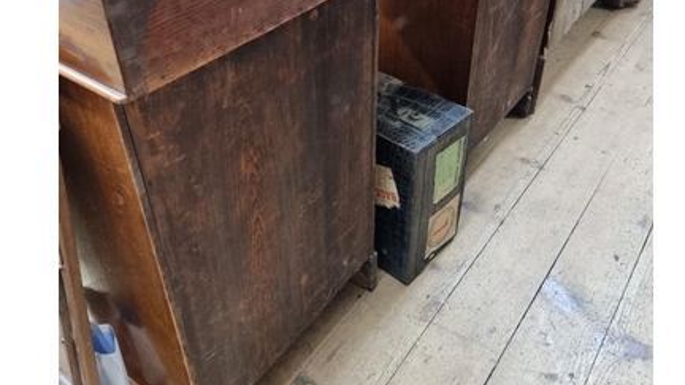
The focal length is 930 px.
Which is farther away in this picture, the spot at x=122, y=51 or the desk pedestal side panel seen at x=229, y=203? The desk pedestal side panel seen at x=229, y=203
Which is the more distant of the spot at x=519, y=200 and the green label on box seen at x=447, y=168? The spot at x=519, y=200
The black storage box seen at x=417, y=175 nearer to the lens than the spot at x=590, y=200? Yep
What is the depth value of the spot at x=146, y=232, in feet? 4.4 ft
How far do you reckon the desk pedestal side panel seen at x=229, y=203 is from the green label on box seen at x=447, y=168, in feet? 2.1 ft
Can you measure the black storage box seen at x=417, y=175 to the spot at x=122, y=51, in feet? 2.7 ft
